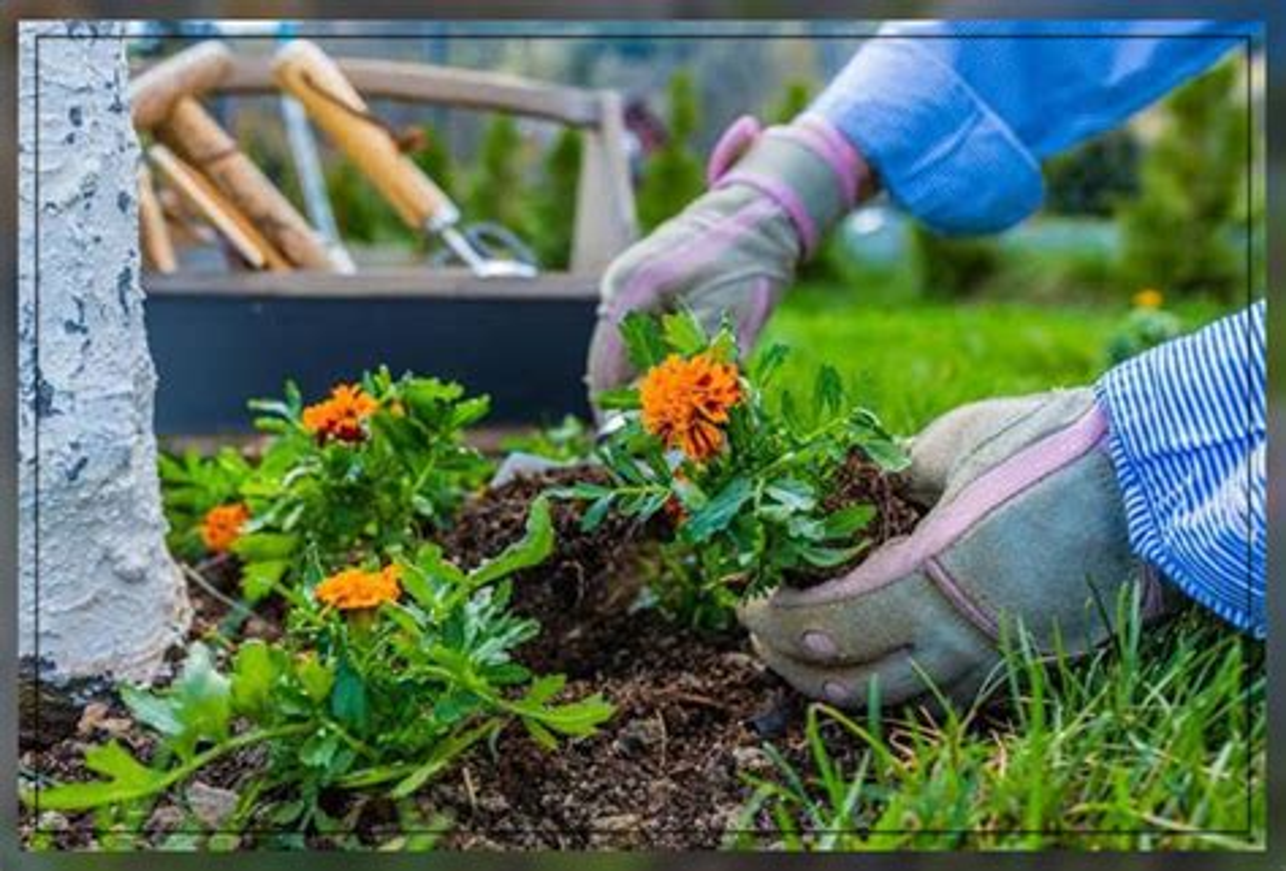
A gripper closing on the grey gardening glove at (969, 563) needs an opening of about 11 cm.
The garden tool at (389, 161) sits 203 cm from the camera.
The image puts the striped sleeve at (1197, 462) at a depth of 139 cm.
